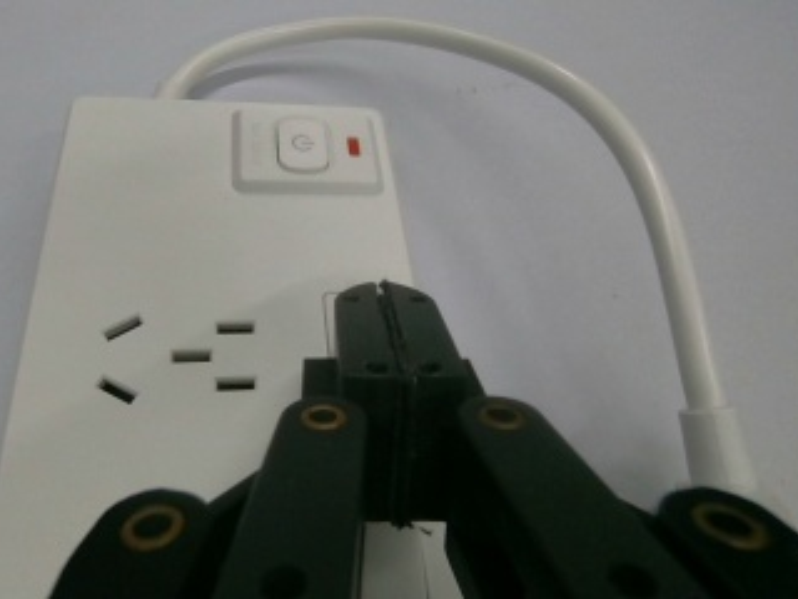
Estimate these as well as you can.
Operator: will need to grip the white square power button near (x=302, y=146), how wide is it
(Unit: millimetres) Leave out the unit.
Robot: 38
